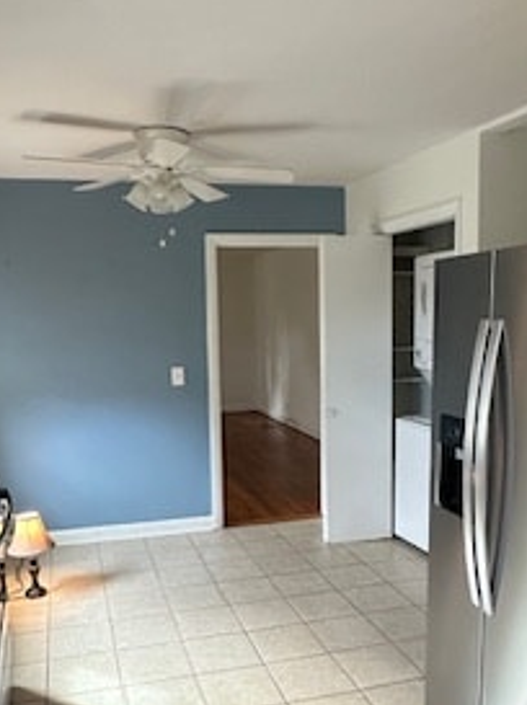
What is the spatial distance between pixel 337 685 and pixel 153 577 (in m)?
1.47

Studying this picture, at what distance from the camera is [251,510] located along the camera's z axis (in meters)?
5.03

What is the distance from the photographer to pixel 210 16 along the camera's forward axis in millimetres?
2041

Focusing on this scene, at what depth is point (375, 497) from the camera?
4369 millimetres

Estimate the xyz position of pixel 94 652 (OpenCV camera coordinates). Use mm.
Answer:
(-778, 1376, 2919)

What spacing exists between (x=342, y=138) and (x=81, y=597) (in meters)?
2.78

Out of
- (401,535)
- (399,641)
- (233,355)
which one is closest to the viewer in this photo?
(399,641)

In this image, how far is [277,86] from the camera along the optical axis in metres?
2.67

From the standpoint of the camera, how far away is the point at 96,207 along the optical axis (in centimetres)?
428

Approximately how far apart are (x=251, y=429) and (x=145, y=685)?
17.8ft

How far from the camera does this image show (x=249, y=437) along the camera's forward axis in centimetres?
758

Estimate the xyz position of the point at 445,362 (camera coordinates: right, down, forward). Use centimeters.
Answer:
(60, 5, 227)

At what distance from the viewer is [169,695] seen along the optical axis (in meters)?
2.56

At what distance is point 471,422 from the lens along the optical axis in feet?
6.49

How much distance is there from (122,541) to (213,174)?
2.53 meters

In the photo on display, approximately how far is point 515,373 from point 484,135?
1914 mm

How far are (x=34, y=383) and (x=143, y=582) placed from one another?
1476 mm

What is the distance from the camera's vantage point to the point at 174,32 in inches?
84.2

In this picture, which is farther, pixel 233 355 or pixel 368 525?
pixel 233 355

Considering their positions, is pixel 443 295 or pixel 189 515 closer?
pixel 443 295

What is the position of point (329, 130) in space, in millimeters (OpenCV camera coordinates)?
(303, -1052, 3338)

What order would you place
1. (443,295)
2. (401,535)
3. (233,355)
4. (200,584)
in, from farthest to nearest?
(233,355), (401,535), (200,584), (443,295)

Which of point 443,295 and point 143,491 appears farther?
point 143,491
